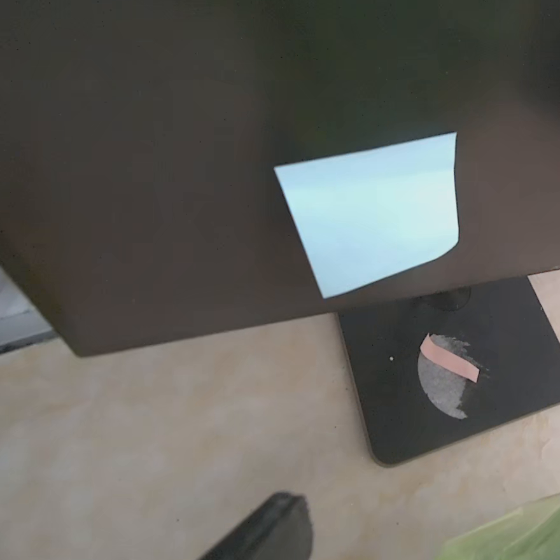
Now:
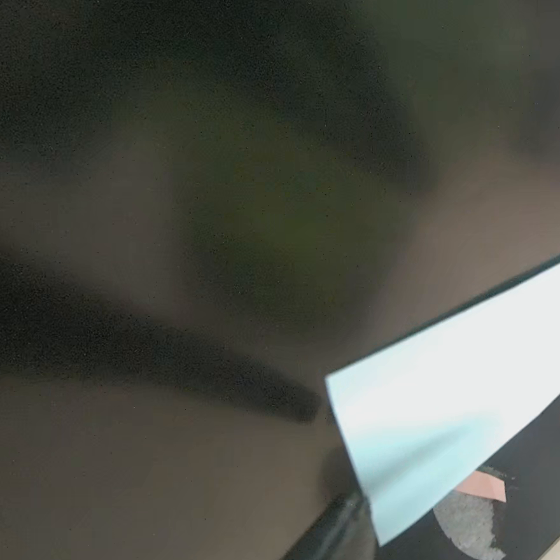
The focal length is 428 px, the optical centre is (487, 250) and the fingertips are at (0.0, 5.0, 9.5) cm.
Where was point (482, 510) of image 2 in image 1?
[456, 382]
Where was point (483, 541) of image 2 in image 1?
[452, 403]
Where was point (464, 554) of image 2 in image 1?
[435, 407]
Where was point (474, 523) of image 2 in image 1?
[447, 389]
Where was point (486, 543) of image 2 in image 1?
[454, 405]
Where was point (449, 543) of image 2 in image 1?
[425, 397]
